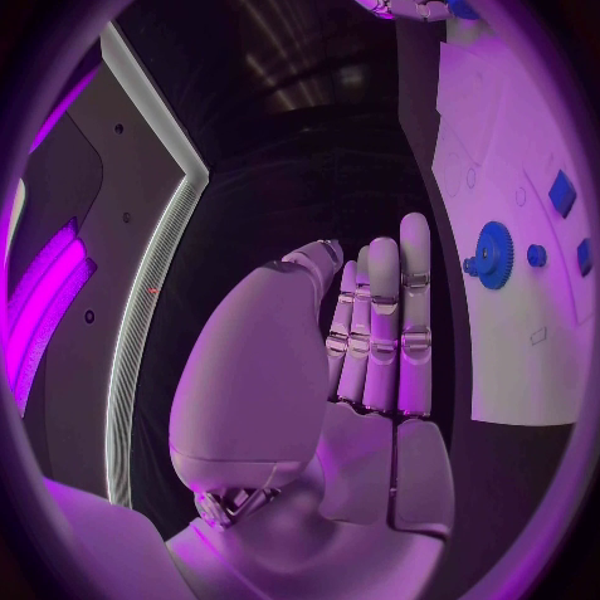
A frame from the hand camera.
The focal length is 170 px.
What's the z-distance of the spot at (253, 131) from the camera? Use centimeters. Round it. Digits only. 116
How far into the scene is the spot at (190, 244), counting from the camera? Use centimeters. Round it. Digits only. 116
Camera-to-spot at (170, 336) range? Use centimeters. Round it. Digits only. 98
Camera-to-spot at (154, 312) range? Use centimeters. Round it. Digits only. 111
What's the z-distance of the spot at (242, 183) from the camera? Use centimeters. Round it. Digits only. 116
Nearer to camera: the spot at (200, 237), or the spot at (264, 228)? spot at (264, 228)
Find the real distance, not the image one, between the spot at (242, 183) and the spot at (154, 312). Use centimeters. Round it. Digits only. 110
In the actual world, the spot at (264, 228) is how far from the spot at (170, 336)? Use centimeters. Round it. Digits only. 87
